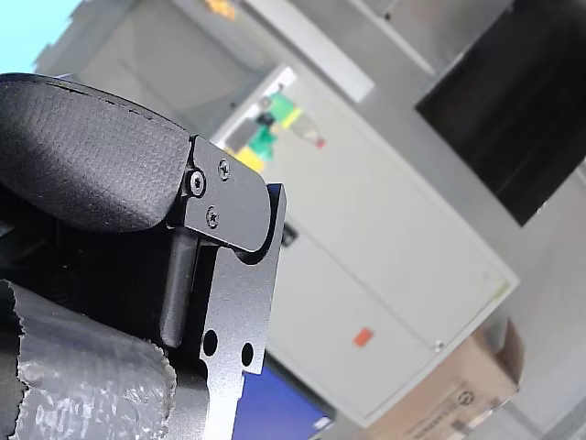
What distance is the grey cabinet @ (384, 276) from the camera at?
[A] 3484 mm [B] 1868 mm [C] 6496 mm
[B]
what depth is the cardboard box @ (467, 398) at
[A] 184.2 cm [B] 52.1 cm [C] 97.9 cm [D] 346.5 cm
[A]
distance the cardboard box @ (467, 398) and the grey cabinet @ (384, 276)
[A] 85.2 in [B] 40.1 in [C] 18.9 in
[C]
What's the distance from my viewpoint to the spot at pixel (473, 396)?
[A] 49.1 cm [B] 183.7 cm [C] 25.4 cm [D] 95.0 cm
[B]
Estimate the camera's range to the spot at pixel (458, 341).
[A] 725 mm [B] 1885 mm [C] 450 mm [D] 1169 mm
[B]
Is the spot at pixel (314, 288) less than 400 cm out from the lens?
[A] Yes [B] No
[A]
